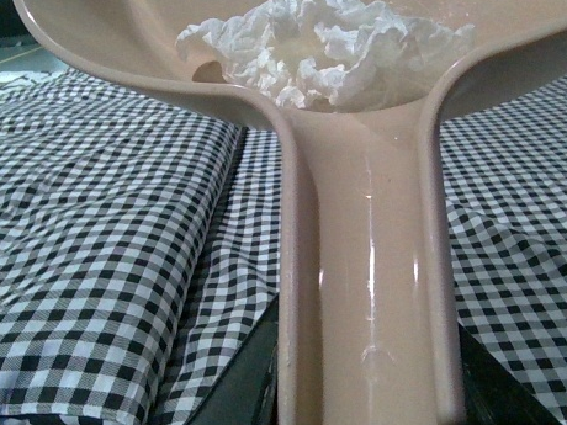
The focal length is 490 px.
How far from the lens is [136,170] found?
62.2 centimetres

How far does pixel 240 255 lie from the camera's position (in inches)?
21.83

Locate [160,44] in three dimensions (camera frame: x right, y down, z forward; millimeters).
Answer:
(-48, -65, 193)

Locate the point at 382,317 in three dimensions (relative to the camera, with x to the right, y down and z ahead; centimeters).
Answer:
(1.7, 1.8, 8.4)

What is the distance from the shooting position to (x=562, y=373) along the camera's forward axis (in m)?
0.363

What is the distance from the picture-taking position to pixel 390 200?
0.309 feet

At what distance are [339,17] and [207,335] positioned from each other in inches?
13.83

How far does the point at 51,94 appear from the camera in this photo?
98.0 cm

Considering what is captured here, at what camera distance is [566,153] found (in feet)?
2.362

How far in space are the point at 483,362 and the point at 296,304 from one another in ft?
0.104

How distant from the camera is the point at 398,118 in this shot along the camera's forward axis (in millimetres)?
103

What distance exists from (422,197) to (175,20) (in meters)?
0.148

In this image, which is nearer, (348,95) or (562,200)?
(348,95)

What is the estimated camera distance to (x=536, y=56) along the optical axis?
8.9 cm

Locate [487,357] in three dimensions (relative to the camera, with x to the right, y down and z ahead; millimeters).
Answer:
(33, 24, 79)

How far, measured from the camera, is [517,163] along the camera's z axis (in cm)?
70.1

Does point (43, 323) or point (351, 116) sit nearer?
point (351, 116)

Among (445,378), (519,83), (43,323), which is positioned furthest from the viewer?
(43,323)

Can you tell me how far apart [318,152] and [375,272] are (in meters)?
0.028

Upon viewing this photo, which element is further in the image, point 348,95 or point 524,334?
point 524,334

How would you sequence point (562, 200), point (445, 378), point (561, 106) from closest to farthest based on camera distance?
point (445, 378), point (562, 200), point (561, 106)

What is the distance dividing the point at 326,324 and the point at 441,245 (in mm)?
24

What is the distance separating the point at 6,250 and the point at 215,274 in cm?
20.3
